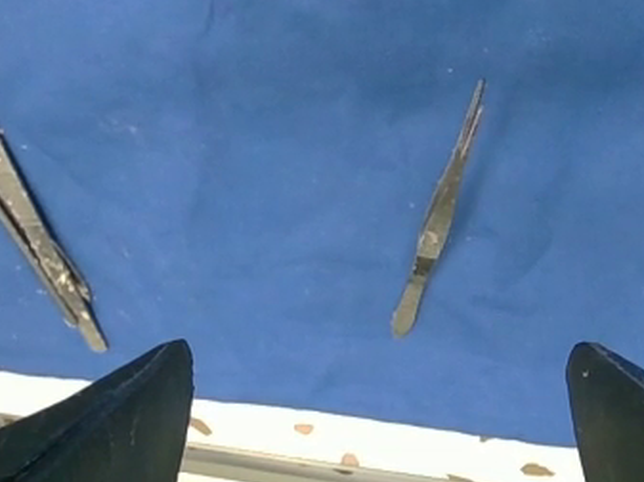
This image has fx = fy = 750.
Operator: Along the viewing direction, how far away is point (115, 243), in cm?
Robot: I'd estimate 29.0 centimetres.
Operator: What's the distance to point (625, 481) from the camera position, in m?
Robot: Roughly 0.110 metres.
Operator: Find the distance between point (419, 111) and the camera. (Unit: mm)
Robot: 223 millimetres or so.
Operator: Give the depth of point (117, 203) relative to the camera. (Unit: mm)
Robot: Its depth is about 278 millimetres.
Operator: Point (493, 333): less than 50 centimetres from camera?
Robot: yes
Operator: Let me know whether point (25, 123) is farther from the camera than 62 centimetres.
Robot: no
